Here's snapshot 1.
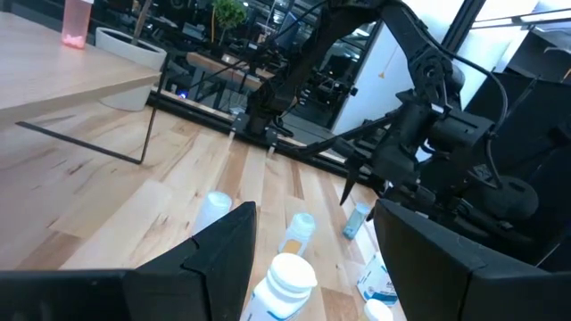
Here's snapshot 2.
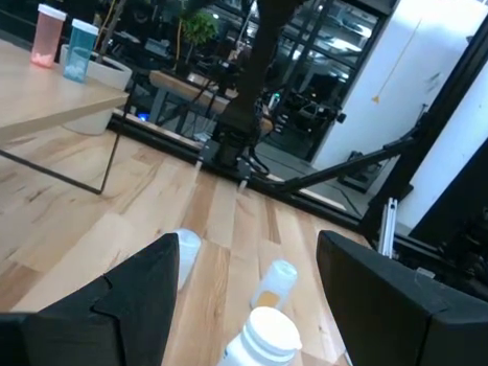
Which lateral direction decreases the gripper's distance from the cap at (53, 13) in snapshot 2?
Left

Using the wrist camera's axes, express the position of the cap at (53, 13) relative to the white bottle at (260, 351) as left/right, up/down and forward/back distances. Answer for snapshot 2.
Left by 20.1 cm / up by 29.4 cm / forward by 12.6 cm

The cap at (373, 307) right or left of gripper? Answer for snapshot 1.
Right

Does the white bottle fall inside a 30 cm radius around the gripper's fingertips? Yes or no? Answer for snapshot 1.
Yes

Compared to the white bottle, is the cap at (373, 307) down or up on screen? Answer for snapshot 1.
Down

